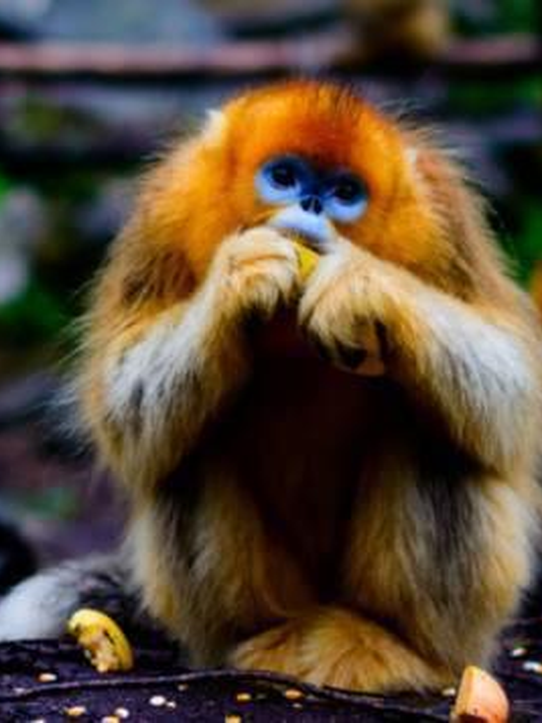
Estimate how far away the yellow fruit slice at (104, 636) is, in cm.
368.6
